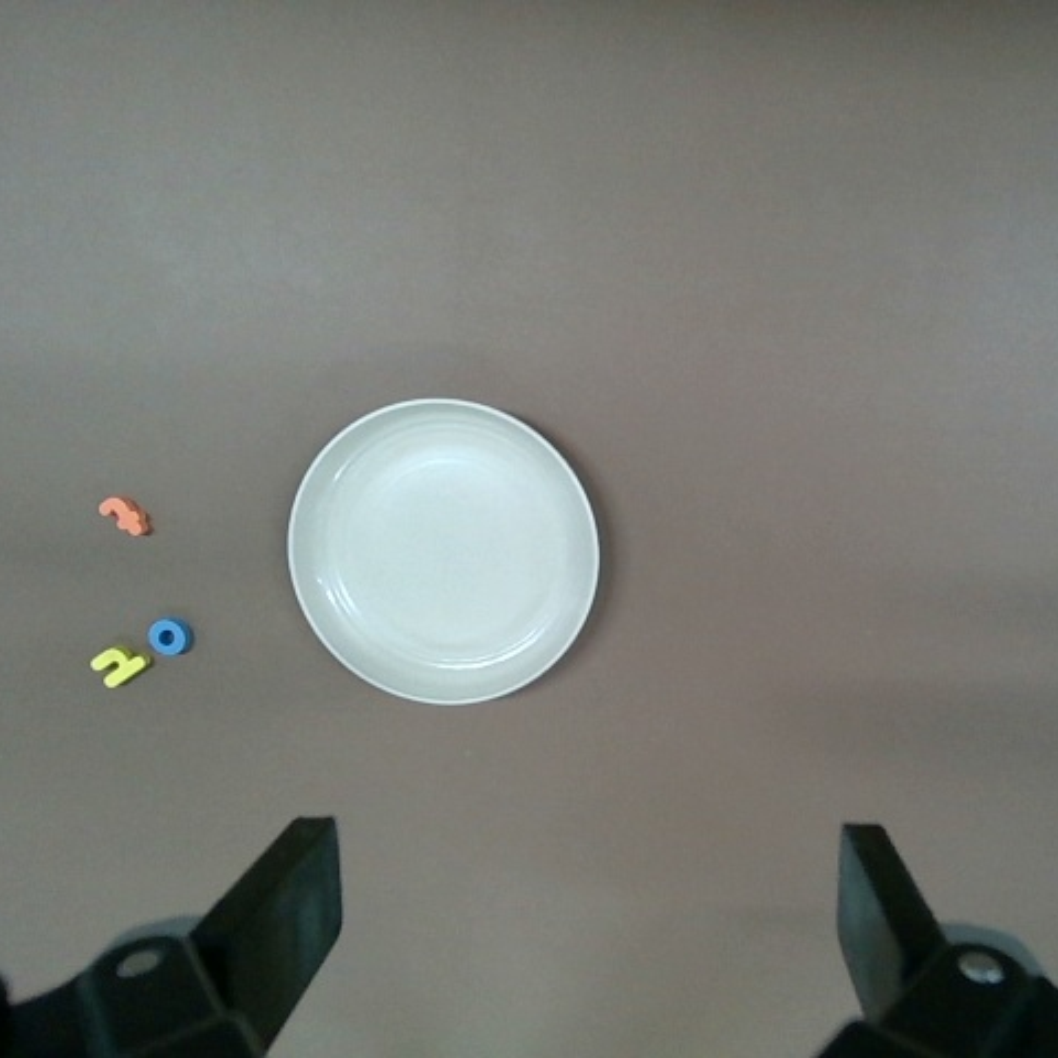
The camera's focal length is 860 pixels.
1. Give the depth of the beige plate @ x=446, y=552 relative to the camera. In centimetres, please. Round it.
56 cm from the camera.
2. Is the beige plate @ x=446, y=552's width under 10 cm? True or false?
False.
